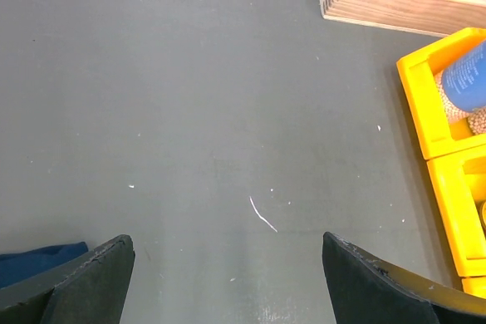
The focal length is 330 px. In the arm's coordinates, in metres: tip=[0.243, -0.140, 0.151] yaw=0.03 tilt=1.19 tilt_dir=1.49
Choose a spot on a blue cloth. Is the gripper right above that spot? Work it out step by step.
Blue cloth: at (12, 264)
Where the gripper would land: (186, 269)
Gap right in the image ≈ -0.126 m
Gap up in the image ≈ -0.002 m
Image right, in the arm's axes = (cos(yaw), sin(yaw)) = (cos(0.03), sin(0.03)) = (1.000, 0.030)
Image up, in the arm's axes = (-sin(yaw), cos(yaw)) = (-0.030, 1.000)
Move = gap right * image right + gap up * image up = -0.126 * (1.000, 0.030) + (-0.002) * (-0.030, 1.000) = (-0.126, -0.006) m
Target = tip + move = (0.243, -0.140) + (-0.126, -0.006) = (0.117, -0.146) m
Length of the move = sqrt((-0.126)^2 + (-0.006)^2) = 0.126 m
Lined up (within 0.02 m)? 0.126 >= 0.02, so no
